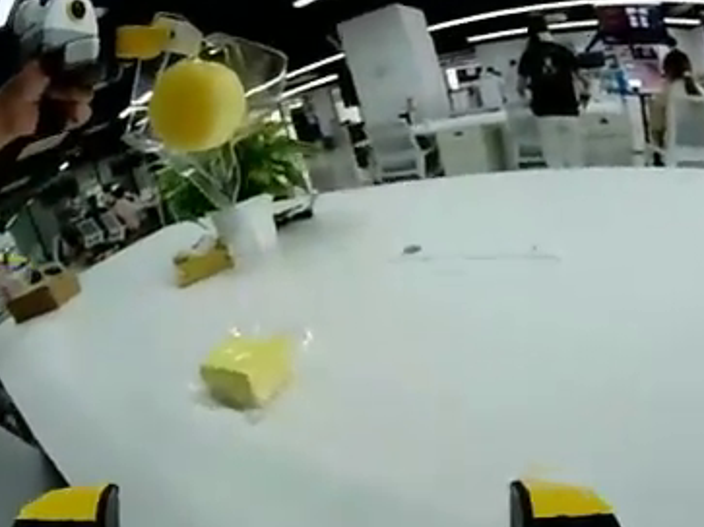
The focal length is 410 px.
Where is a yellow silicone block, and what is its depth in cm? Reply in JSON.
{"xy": [249, 371], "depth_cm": 39.7}
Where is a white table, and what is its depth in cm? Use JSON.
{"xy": [619, 355], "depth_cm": 29.4}
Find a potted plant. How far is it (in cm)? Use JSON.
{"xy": [247, 190], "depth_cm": 90.0}
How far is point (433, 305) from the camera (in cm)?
48.9
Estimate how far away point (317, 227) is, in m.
1.002
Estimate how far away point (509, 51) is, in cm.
463.9
